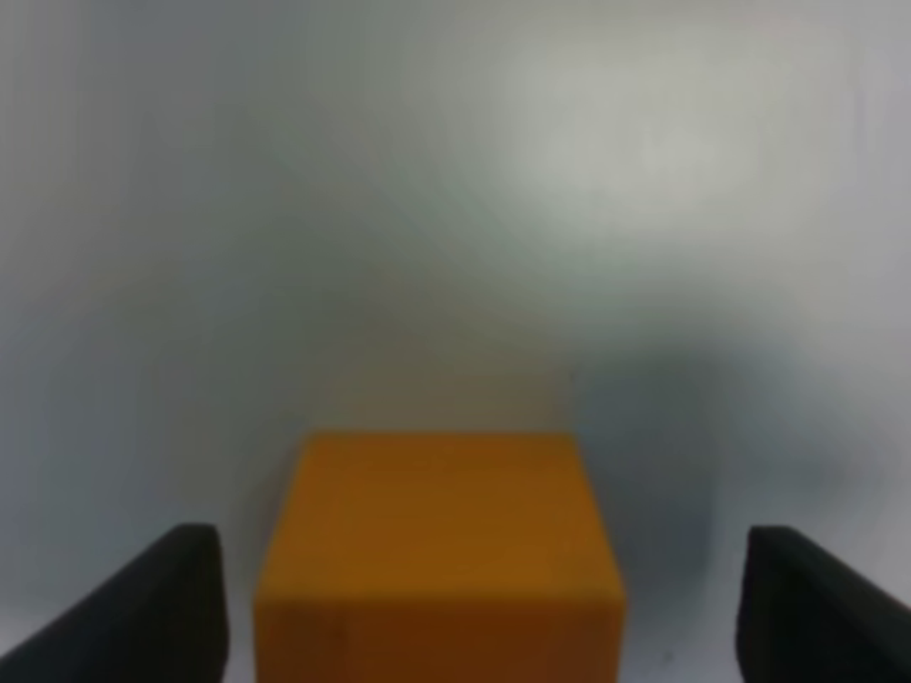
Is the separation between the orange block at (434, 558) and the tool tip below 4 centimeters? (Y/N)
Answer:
Y
